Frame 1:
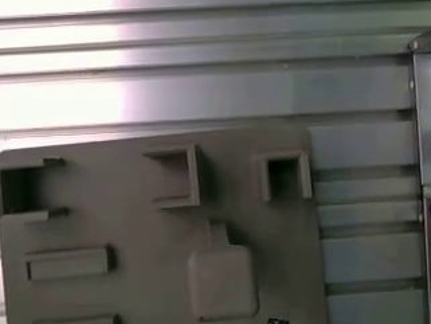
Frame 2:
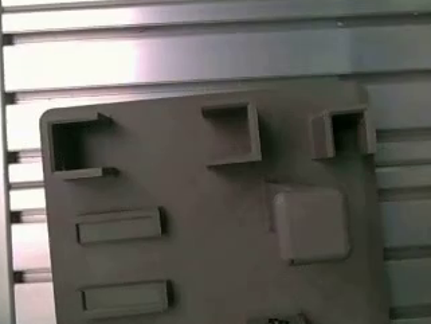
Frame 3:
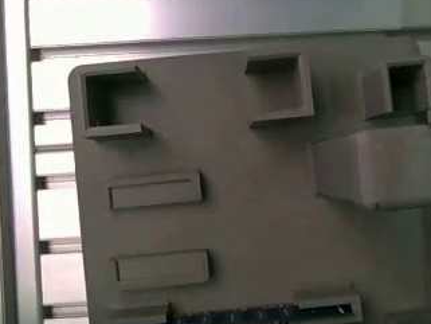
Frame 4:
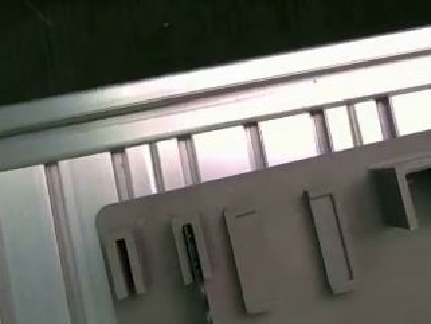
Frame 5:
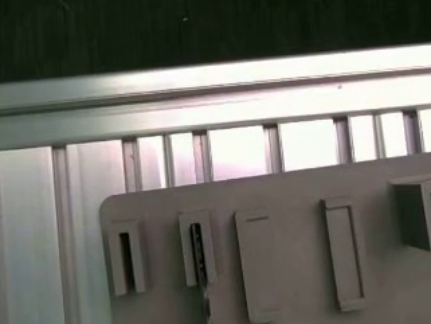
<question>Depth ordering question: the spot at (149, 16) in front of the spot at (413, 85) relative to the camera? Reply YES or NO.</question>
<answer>NO</answer>
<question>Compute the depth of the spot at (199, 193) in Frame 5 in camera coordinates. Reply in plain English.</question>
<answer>Looking through the camera, the spot at (199, 193) in Frame 5 is about 11.4 inches away.</answer>
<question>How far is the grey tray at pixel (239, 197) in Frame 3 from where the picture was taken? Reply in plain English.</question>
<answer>The depth of the grey tray at pixel (239, 197) in Frame 3 is 12.7 inches.</answer>
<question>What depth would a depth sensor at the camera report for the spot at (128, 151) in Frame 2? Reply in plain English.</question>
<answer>Seen from the camera, the spot at (128, 151) in Frame 2 lies at a depth of 13.8 inches.</answer>
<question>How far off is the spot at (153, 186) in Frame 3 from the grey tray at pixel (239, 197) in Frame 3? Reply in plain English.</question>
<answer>The segment joining the grey tray at pixel (239, 197) in Frame 3 and the spot at (153, 186) in Frame 3 has a length of 2.1 inches.</answer>
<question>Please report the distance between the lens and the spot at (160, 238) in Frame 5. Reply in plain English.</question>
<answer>The spot at (160, 238) in Frame 5 sits 11.4 inches from the camera.</answer>
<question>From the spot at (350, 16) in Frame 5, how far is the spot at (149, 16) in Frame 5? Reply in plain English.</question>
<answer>The direct distance between the spot at (350, 16) in Frame 5 and the spot at (149, 16) in Frame 5 works out to 16.3 inches.</answer>
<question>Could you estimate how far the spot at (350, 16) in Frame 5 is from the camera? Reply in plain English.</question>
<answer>The range from the camera to the spot at (350, 16) in Frame 5 is 42.6 inches.</answer>
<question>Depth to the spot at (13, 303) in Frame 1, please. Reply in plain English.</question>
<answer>From where the picture was taken, the spot at (13, 303) in Frame 1 is about 14.3 inches away.</answer>
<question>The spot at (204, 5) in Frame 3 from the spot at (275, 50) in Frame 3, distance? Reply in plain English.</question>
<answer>The Euclidean distance from the spot at (204, 5) in Frame 3 to the spot at (275, 50) in Frame 3 measures 2.7 inches.</answer>
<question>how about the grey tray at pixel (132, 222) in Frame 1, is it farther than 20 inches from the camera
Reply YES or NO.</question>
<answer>NO</answer>
